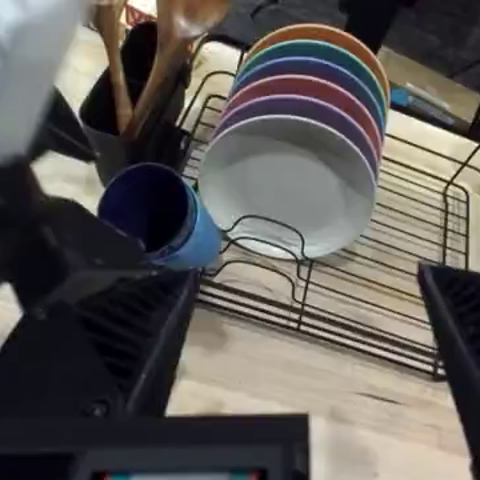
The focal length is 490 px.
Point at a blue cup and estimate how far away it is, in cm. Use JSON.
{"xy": [150, 206], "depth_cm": 43.4}
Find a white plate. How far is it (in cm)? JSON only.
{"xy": [286, 171], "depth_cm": 47.5}
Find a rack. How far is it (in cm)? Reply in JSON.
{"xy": [342, 298], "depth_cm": 53.6}
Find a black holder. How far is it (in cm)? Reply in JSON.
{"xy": [155, 146], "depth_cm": 47.0}
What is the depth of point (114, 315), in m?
0.145
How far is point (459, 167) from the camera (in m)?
0.637
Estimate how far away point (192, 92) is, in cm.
61.4
